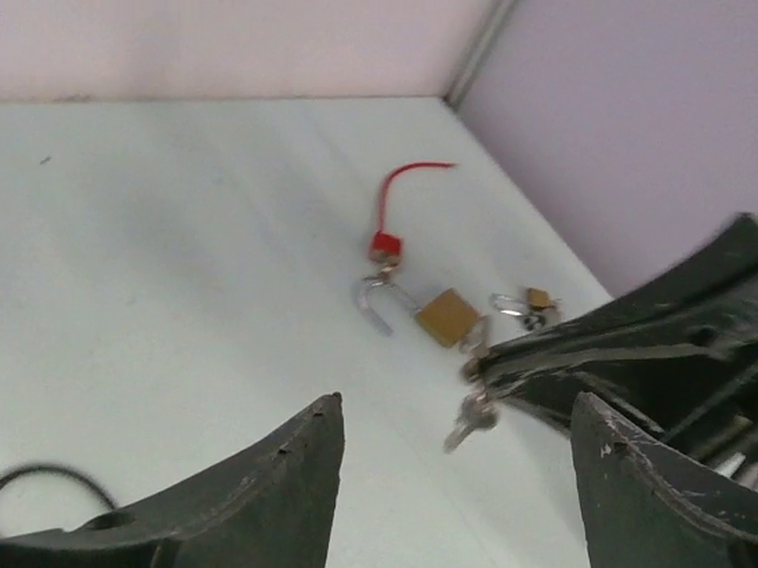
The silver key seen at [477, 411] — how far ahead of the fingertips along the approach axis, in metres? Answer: 0.037 m.
